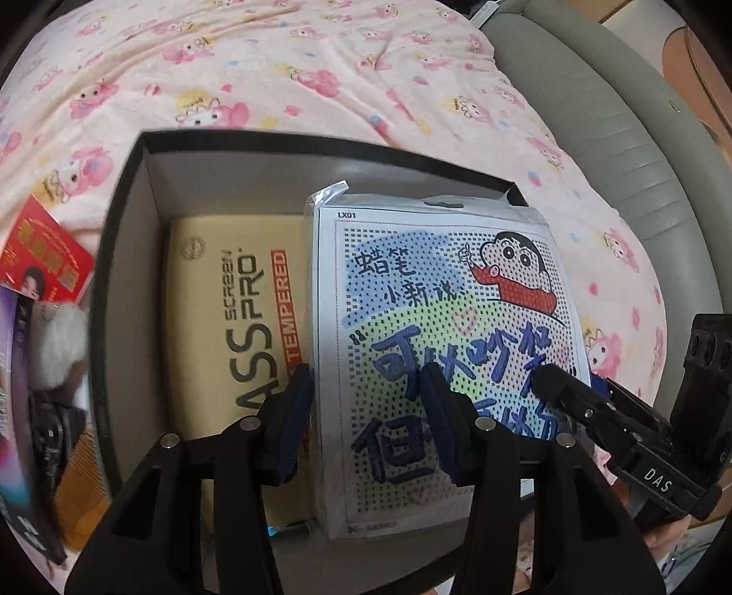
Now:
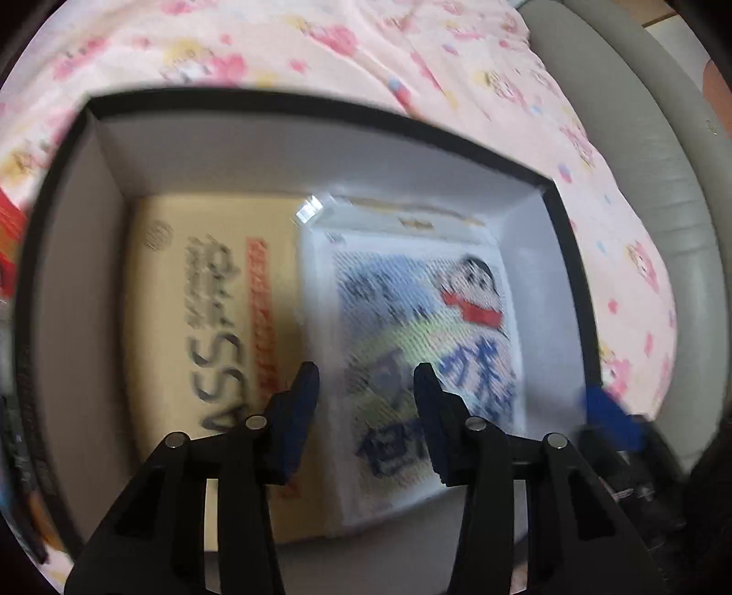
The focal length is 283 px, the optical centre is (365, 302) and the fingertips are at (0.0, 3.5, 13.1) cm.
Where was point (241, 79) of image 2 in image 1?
[246, 123]
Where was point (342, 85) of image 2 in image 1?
[331, 124]
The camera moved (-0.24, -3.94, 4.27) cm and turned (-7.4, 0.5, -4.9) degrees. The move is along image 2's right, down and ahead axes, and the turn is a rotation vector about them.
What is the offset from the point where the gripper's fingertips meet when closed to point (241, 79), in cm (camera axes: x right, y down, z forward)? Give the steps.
Match in image 1: (246, 123)
Lens distortion: too large to triangulate
Depth ≈ 16.7 cm
Right of the camera ≈ -10.6 cm
Down from the camera ≈ -19.0 cm
From the fingertips = (right, down, depth) − fingertips = (-10.6, -19.0, 16.7) − (0.0, 3.5, 13.1) = (-10.6, -22.5, 3.6) cm
Between the fingers? no
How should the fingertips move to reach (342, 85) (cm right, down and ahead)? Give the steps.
Match in image 1: (331, 124)
Lens distortion: too large to triangulate
Depth ≈ 21.2 cm
Right of the camera ≈ -2.2 cm
Down from the camera ≈ -20.9 cm
From the fingertips = (right, down, depth) − fingertips = (-2.2, -20.9, 21.2) − (0.0, 3.5, 13.1) = (-2.2, -24.4, 8.1) cm
Between the fingers? no
